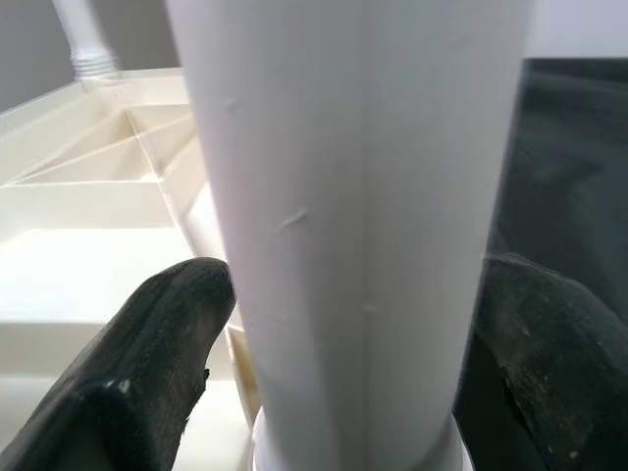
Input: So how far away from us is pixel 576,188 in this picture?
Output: 0.246 meters
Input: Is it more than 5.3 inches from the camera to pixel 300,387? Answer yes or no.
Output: no
